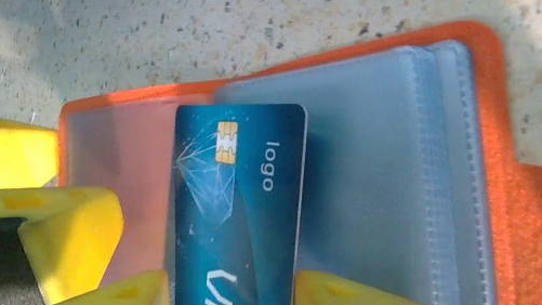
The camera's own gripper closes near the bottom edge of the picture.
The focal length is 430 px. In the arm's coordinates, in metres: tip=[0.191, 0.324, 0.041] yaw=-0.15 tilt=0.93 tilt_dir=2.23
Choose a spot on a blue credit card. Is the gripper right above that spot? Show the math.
Blue credit card: pixel (239, 157)
Where the gripper would land: (255, 286)
Error right in the picture ≈ -0.003 m
Error up in the picture ≈ 0.031 m
Picture right, in the arm's axes = (cos(yaw), sin(yaw)) = (cos(-0.15), sin(-0.15)) = (0.989, -0.149)
Picture up, in the arm's axes = (-sin(yaw), cos(yaw)) = (0.149, 0.989)
Move = error right · picture right + error up · picture up = -0.003 · (0.989, -0.149) + 0.031 · (0.149, 0.989) = (0.002, 0.031) m
Target = tip + move = (0.191, 0.324) + (0.002, 0.031) = (0.193, 0.355) m
Distance to move = √(0.002² + 0.031²) = 0.031 m
Lined up (within 0.02 m)? 0.031 ≥ 0.02, so no
